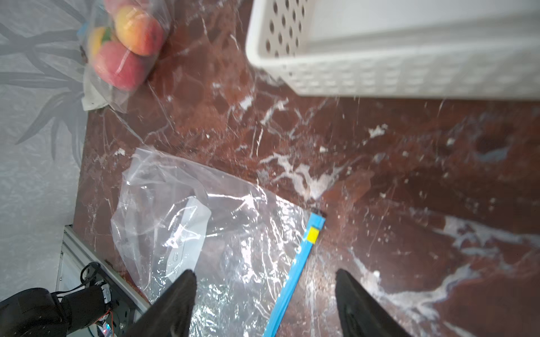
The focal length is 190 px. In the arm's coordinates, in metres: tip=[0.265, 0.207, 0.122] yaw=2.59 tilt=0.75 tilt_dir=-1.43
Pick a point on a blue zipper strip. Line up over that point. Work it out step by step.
Blue zipper strip: pixel (315, 222)
Spot straight below the gripper: (321, 233)
Offset right in the image ≈ -0.004 m
Offset up in the image ≈ 0.009 m
Image right, in the arm's axes = (cos(yaw), sin(yaw)) = (cos(2.59), sin(2.59)) = (-0.852, 0.524)
Image up, in the arm's axes = (-sin(yaw), cos(yaw)) = (-0.524, -0.852)
Move = offset right × image right + offset up × image up = -0.004 × (-0.852, 0.524) + 0.009 × (-0.524, -0.852) = (-0.001, -0.010) m
New position = tip + move = (0.265, 0.207) + (-0.001, -0.010) = (0.264, 0.197) m
Distance to move = √((-0.001)² + (-0.010)²) = 0.010 m
Lined up before the move (within 0.02 m)? 0.010 < 0.02, so yes
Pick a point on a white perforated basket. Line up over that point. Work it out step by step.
White perforated basket: pixel (473, 31)
Spot straight below the gripper: (321, 233)
Offset right in the image ≈ 0.118 m
Offset up in the image ≈ 0.155 m
Image right, in the arm's axes = (cos(yaw), sin(yaw)) = (cos(2.59), sin(2.59)) = (-0.852, 0.524)
Image up, in the arm's axes = (-sin(yaw), cos(yaw)) = (-0.524, -0.852)
Move = offset right × image right + offset up × image up = 0.118 × (-0.852, 0.524) + 0.155 × (-0.524, -0.852) = (-0.182, -0.070) m
New position = tip + move = (0.265, 0.207) + (-0.182, -0.070) = (0.083, 0.137) m
Distance to move = √((-0.182)² + (-0.070)²) = 0.195 m
Lined up before the move (within 0.02 m)? 0.195 ≥ 0.02, so no
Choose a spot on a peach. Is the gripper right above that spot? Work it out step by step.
Peach: pixel (139, 31)
Spot straight below the gripper: (321, 233)
Offset right in the image ≈ -0.271 m
Offset up in the image ≈ 0.278 m
Image right, in the arm's axes = (cos(yaw), sin(yaw)) = (cos(2.59), sin(2.59)) = (-0.852, 0.524)
Image up, in the arm's axes = (-sin(yaw), cos(yaw)) = (-0.524, -0.852)
Move = offset right × image right + offset up × image up = -0.271 × (-0.852, 0.524) + 0.278 × (-0.524, -0.852) = (0.085, -0.379) m
New position = tip + move = (0.265, 0.207) + (0.085, -0.379) = (0.350, -0.172) m
Distance to move = √(0.085² + (-0.379)²) = 0.388 m
Lined up (within 0.02 m)? 0.388 ≥ 0.02, so no
